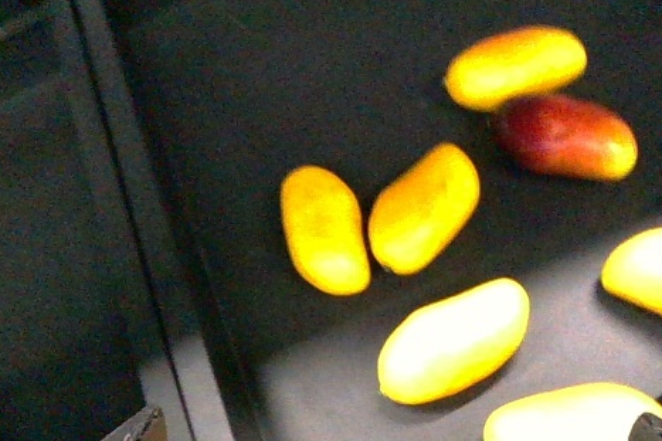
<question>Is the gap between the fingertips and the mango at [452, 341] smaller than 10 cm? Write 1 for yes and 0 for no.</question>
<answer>0</answer>
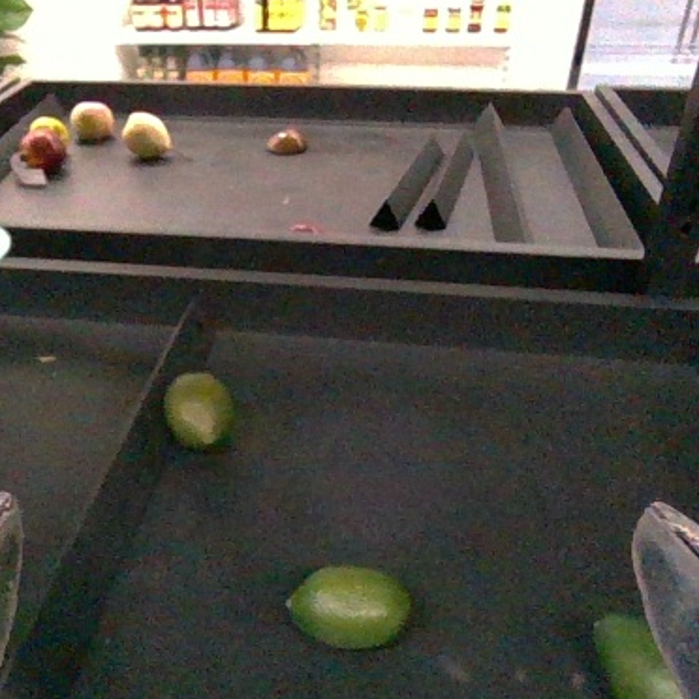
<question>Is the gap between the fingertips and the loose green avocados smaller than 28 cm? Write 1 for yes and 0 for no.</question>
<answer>0</answer>
